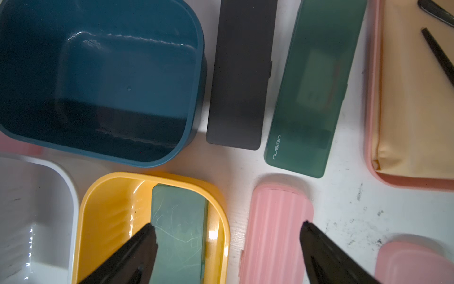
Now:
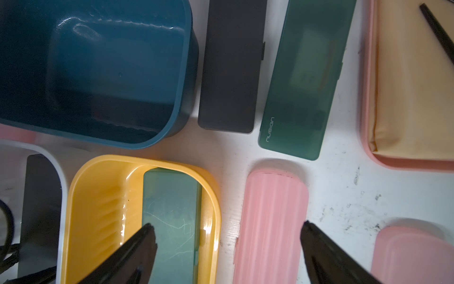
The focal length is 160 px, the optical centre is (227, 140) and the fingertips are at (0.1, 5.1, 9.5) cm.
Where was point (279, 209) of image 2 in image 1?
[284, 223]
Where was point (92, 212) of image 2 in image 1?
[102, 224]
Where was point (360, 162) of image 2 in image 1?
[362, 179]
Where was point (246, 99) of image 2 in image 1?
[254, 117]
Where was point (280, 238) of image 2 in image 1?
[285, 251]
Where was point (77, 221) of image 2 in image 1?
[87, 235]
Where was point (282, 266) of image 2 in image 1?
[287, 278]
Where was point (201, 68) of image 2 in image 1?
[209, 84]
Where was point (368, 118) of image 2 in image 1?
[371, 137]
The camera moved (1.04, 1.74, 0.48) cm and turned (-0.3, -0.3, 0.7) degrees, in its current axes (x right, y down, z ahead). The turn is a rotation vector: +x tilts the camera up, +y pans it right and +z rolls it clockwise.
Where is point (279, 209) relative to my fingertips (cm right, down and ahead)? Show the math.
In image 1: (284, 223)
Lens distortion: small
Without the rotation = (284, 223) rotated by (0.3, 0.3, -0.7) degrees = (286, 221)
Disparity in y = 221 - 209 = 12 px
Pixels from centre = 221 - 140 = 81 px
Depth = (focal length * move down - pixels from centre * move ahead) / disparity = (160 * 1.74 - 81 * 0.48) / 12 = (278.4 - 38.88) / 12 = 239.52 / 12 = 20.0 cm
Right of the camera ≈ 6.5 cm
Down from the camera ≈ 8.0 cm
Offset = (right, down, depth) - fingertips = (6.5, 8.0, 20.0) - (0.1, 5.1, 9.5) = (6.4, 2.9, 10.5) cm
Between the fingers? no
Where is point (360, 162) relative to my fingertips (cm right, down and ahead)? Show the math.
In image 1: (362, 179)
Lens distortion: small, but non-square pixels can throw off triangulation
Depth ≈ 19.6 cm
Right of the camera = (x - centre x) * depth / focal length = (360 - 227) * 19.6 / 160 = 16.3 cm
Down from the camera = (y - centre y) * depth / focal length = (162 - 140) * 19.6 / 160 = 2.7 cm
Offset = (right, down, depth) - fingertips = (16.3, 2.7, 19.6) - (0.1, 5.1, 9.5) = (16.2, -2.4, 10.1) cm
Between the fingers? no
